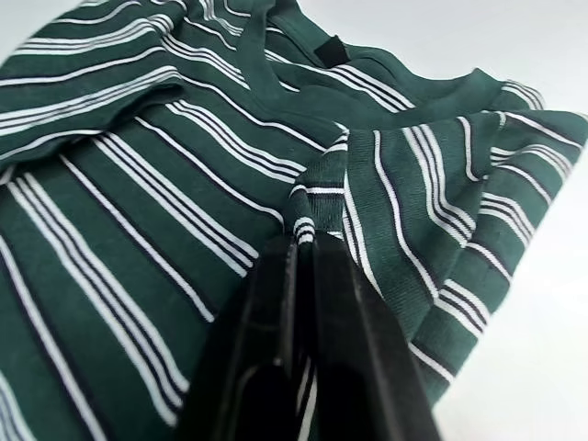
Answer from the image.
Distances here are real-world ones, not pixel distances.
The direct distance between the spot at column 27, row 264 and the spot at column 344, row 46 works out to 8.1 in.
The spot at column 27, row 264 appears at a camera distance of 4.9 in.
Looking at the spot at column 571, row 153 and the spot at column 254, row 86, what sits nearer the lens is the spot at column 571, row 153.
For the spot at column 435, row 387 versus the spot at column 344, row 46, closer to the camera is the spot at column 435, row 387.
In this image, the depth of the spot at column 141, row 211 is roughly 5.1 in.
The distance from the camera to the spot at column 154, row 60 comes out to 6.6 in.
